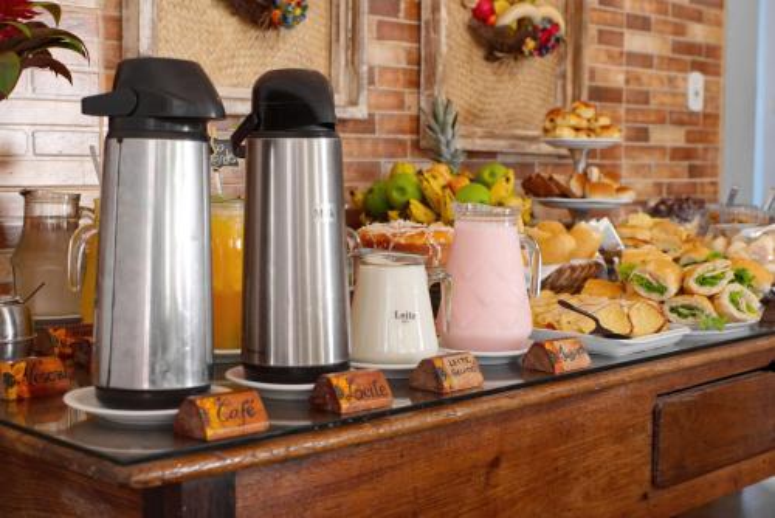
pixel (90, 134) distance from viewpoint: 299.3 cm
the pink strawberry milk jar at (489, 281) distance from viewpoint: 226.4 cm
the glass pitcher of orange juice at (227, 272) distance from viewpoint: 225.8 cm
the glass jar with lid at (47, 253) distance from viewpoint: 247.7 cm
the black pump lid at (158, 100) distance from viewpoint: 186.4 cm
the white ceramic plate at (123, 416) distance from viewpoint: 187.9 cm
